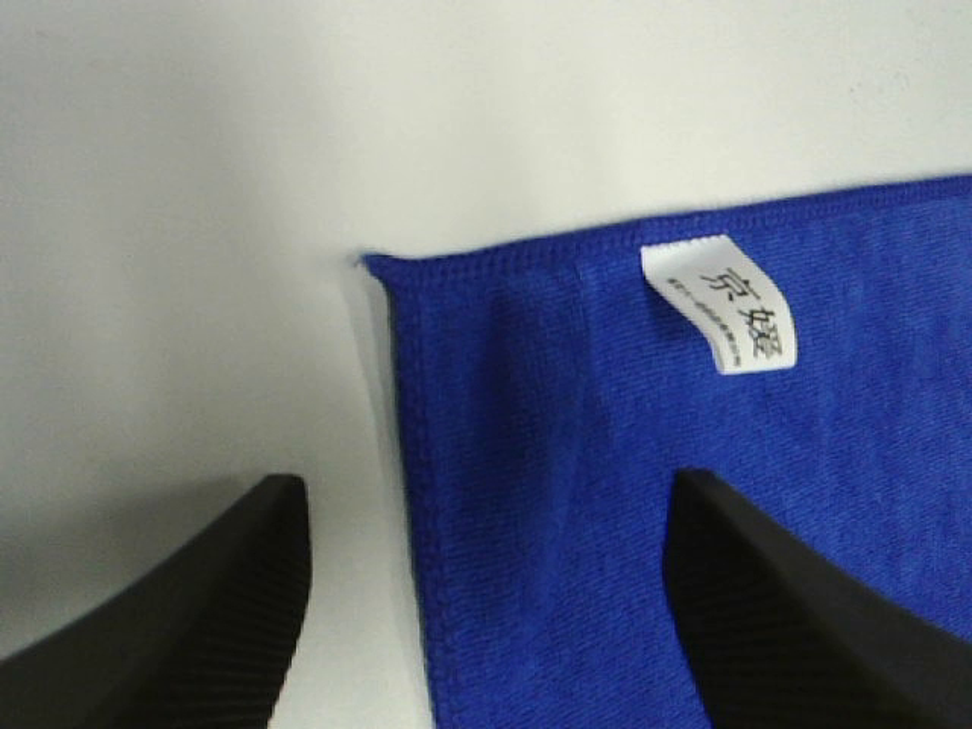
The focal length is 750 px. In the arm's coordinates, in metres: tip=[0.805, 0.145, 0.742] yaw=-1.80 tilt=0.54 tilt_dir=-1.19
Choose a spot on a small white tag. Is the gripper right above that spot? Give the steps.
Small white tag: pixel (722, 304)
Going straight down, the gripper lands at: (441, 502)
Offset right in the image ≈ 0.053 m
Offset up in the image ≈ 0.037 m
Image right, in the arm's axes = (cos(yaw), sin(yaw)) = (cos(-1.80), sin(-1.80)) = (-0.227, -0.974)
Image up, in the arm's axes = (-sin(yaw), cos(yaw)) = (0.974, -0.227)
Move = offset right × image right + offset up × image up = 0.053 × (-0.227, -0.974) + 0.037 × (0.974, -0.227) = (0.024, -0.060) m
New position = tip + move = (0.805, 0.145) + (0.024, -0.060) = (0.829, 0.085) m
Distance to move = √(0.024² + (-0.060)²) = 0.065 m
Lined up (within 0.02 m)? 0.065 ≥ 0.02, so no
